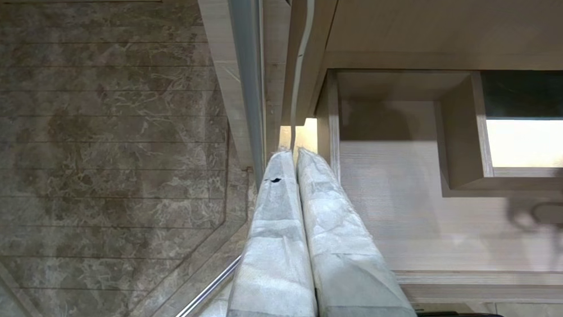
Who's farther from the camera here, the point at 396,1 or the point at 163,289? The point at 163,289.
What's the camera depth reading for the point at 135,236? 0.932m.
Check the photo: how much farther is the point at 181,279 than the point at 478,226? 0.163m.
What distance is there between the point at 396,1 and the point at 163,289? 0.810m.
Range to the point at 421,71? 0.678m.
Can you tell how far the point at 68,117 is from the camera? 1.032m.
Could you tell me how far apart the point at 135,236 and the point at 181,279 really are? 0.170m.
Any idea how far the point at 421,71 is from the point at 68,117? 0.940m.
